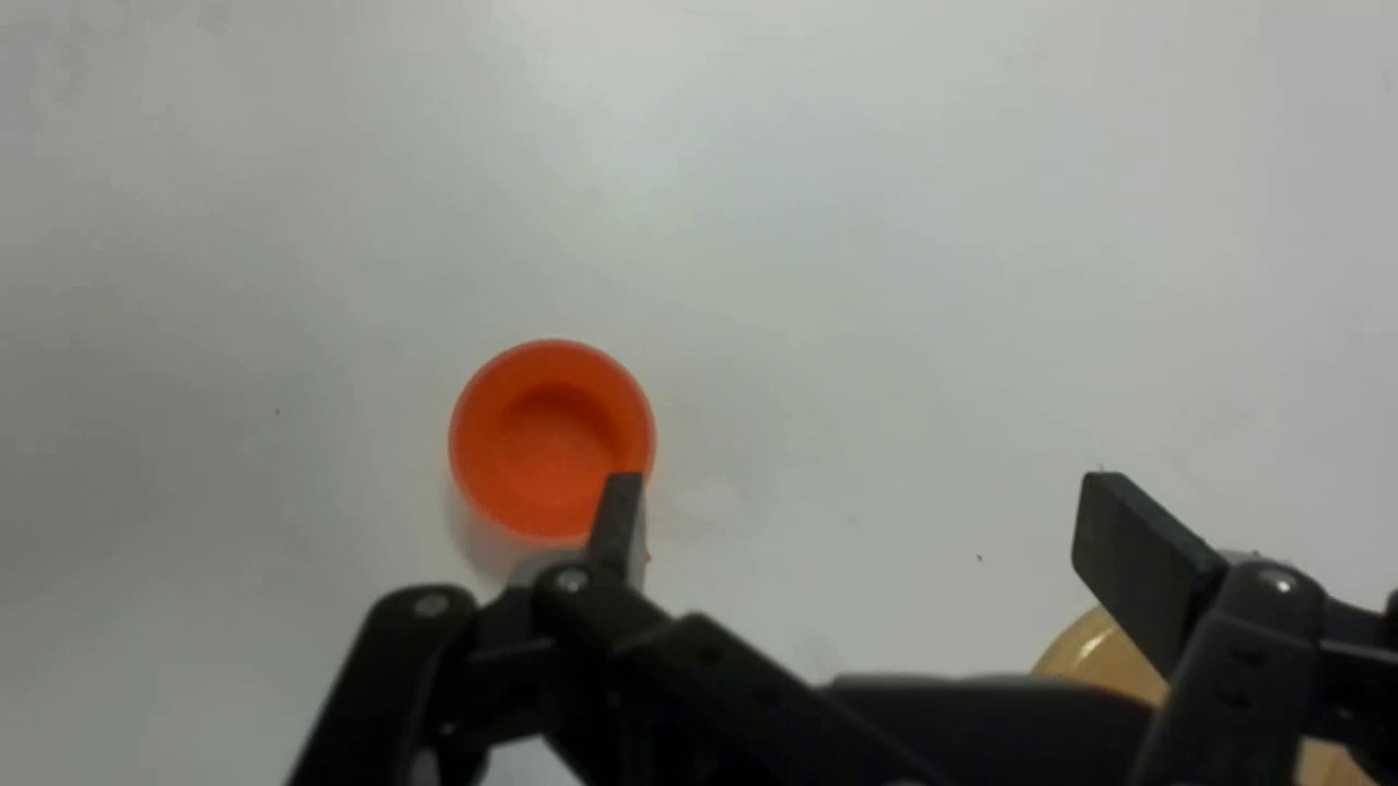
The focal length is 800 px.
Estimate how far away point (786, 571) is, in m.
0.283
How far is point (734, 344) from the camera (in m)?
0.282
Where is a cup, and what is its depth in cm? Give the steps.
Position in the image: (553, 437)
Edges: (474, 511), (622, 366)
Size in the image = sqrt((622 - 474)^2 + (511 - 366)^2) = 207 px
Physical size: about 6.5 cm
Depth = focal length * physical size / size in the image = 800 * 6.5 / 207 = 25.1 cm
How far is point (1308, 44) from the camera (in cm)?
32.5
